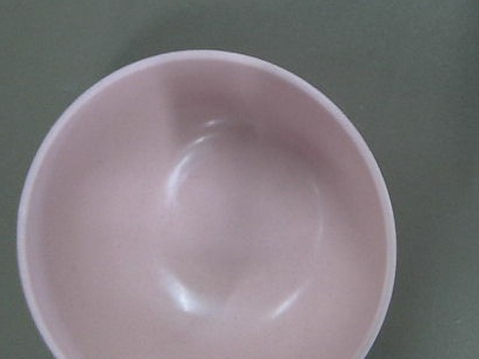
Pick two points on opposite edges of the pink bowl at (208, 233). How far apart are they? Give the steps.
Real size ≈ 13.7 cm
Edges: (18, 231), (393, 231)
Apparent size = 393 - 18 = 375 px
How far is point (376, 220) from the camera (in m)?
0.19
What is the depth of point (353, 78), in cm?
23.9
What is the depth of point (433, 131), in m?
0.23
